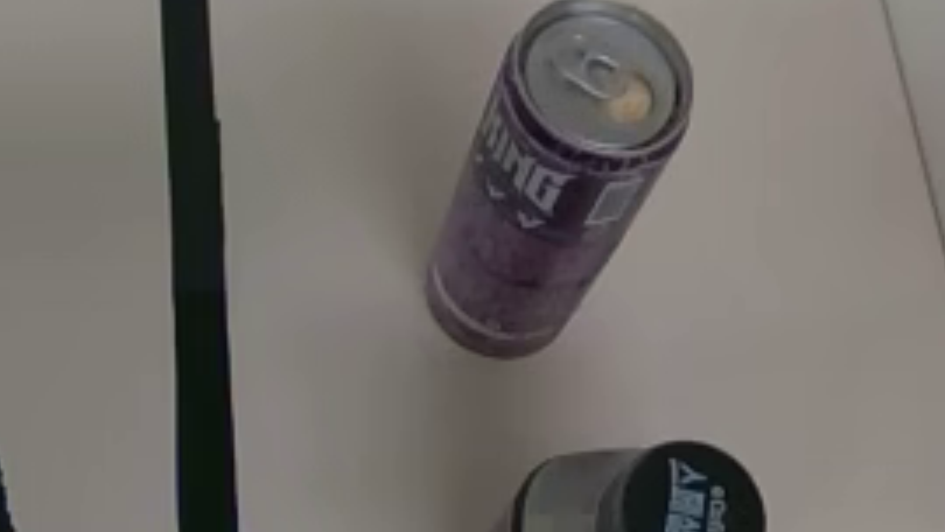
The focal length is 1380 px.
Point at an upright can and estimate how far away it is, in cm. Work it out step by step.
Pixel: (544, 201)
Edges: (472, 148), (638, 211)
Span in pixels = sqrt((638 - 472)**2 + (211 - 148)**2) = 178 px
Actual span ~ 5.5 cm
Depth = focal length * actual span / span in pixels = 1380 * 5.5 / 178 = 42.6 cm
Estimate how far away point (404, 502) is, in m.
0.493
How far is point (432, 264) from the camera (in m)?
0.513
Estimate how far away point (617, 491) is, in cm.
34.1
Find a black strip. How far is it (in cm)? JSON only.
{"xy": [208, 411], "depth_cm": 48.7}
